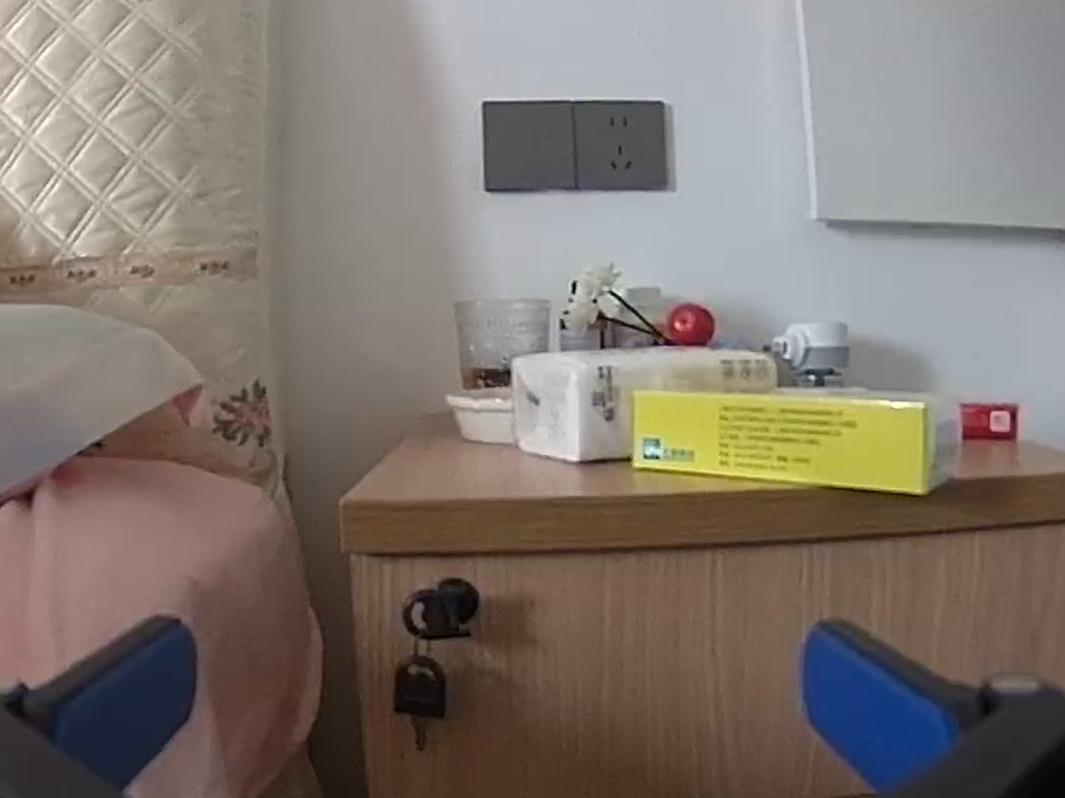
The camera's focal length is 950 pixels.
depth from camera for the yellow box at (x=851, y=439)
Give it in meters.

0.407 m or so.

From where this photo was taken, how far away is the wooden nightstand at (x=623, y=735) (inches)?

About 17.3 in from the camera.

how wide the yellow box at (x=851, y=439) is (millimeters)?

Probably around 43 mm.

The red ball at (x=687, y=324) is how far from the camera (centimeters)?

Estimated at 59.4 cm.

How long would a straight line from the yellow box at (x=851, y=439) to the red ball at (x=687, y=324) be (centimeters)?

They're about 20.3 cm apart.

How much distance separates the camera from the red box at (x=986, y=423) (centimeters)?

Estimated at 54.7 cm.

